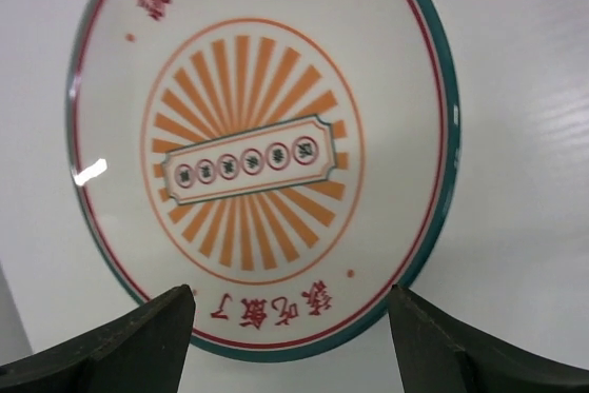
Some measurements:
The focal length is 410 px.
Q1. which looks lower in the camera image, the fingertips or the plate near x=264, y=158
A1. The fingertips.

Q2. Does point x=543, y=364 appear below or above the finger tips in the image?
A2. Below.

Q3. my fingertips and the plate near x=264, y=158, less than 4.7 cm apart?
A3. No.

